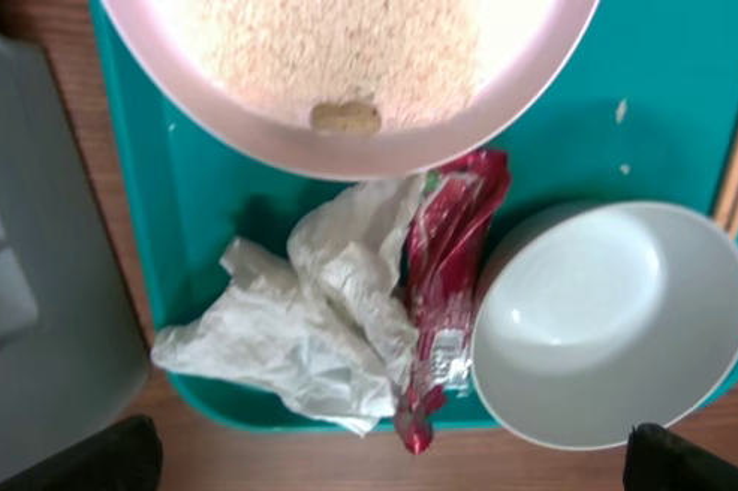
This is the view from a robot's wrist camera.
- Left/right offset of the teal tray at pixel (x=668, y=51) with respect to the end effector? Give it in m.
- Right 0.116 m
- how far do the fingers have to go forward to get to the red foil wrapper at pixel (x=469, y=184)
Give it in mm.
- 135 mm
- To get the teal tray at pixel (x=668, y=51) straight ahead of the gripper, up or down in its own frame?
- Up
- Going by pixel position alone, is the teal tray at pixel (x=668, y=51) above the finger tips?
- Yes
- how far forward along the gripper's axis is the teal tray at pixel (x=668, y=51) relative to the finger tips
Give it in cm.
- 15.4 cm
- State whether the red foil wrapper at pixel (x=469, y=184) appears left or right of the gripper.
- Right
